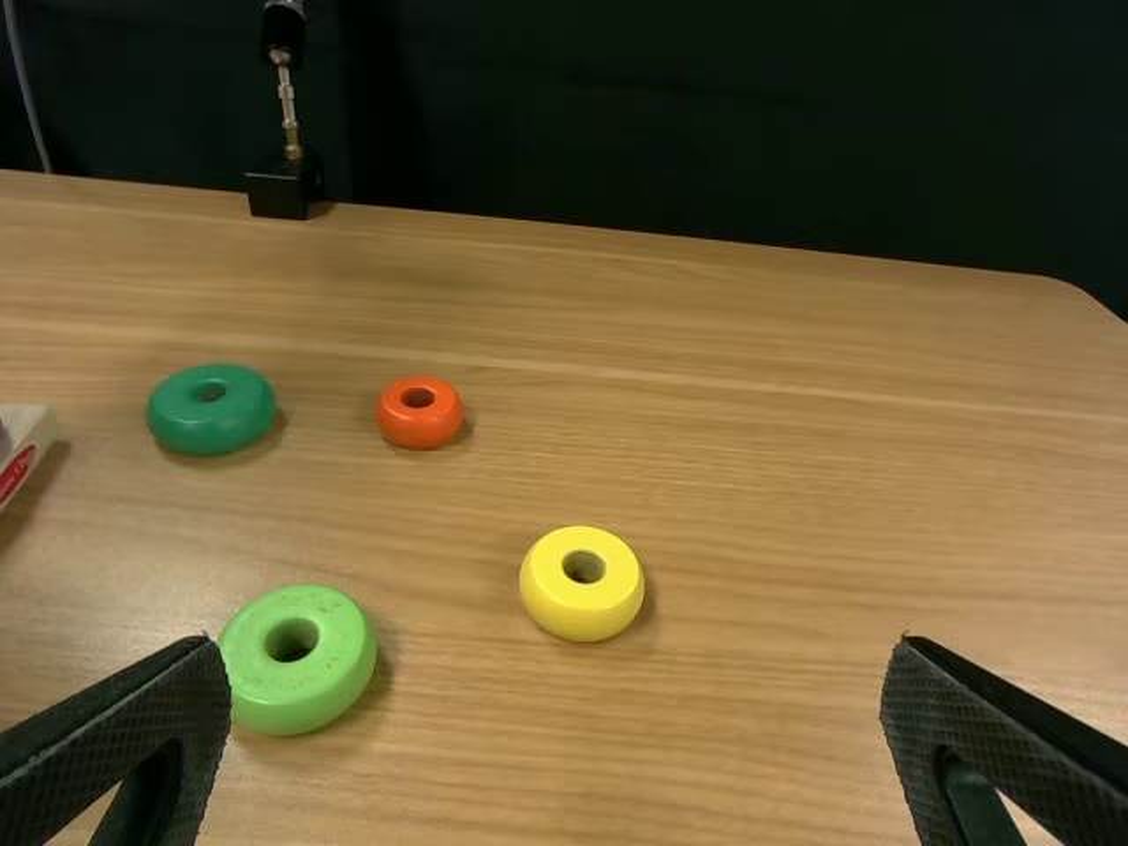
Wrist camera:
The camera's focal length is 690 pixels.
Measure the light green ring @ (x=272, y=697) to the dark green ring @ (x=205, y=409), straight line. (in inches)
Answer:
6 inches
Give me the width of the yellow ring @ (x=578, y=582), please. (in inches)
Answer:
2 inches
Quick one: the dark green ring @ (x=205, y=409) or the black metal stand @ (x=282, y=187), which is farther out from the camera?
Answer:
The black metal stand
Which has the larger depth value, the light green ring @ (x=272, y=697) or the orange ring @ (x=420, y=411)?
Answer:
The orange ring
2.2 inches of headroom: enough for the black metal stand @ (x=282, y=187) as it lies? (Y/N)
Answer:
Y
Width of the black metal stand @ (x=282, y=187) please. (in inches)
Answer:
2 inches
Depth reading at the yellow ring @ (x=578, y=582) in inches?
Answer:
11 inches
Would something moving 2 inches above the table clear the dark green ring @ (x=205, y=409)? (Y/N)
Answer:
Y
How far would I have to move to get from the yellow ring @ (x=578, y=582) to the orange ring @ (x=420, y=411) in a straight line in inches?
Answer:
5 inches
